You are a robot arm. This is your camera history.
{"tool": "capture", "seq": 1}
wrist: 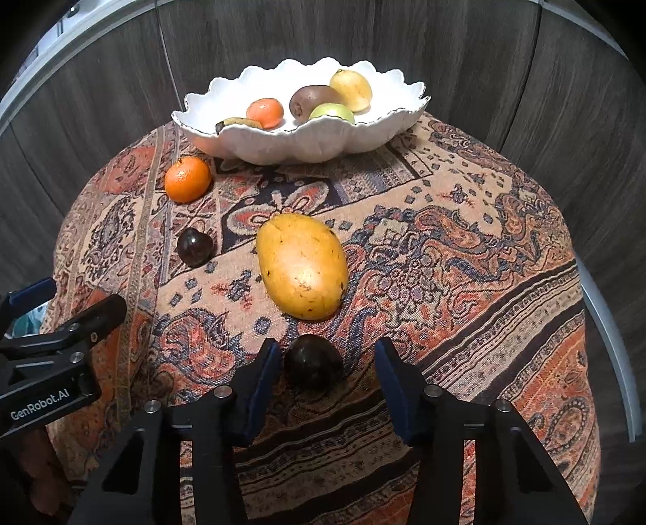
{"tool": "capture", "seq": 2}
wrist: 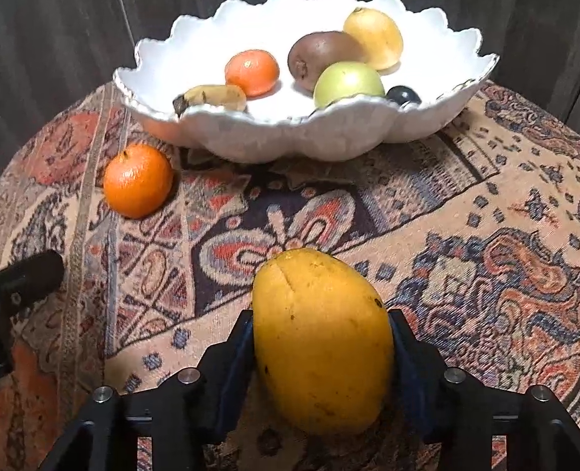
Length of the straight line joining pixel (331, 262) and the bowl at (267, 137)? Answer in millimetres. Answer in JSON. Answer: {"value_mm": 64}
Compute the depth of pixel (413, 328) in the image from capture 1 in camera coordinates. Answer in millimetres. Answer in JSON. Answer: {"value_mm": 139}
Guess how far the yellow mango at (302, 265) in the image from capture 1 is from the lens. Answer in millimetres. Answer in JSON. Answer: {"value_mm": 124}
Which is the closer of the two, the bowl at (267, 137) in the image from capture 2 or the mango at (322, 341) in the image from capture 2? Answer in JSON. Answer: {"value": "mango"}
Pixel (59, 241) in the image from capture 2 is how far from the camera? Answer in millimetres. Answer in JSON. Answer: {"value_mm": 176}
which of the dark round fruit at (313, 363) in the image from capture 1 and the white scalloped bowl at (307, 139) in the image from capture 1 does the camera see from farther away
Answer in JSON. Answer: {"value": "white scalloped bowl"}
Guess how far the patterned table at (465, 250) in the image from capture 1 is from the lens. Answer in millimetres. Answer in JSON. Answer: {"value_mm": 167}
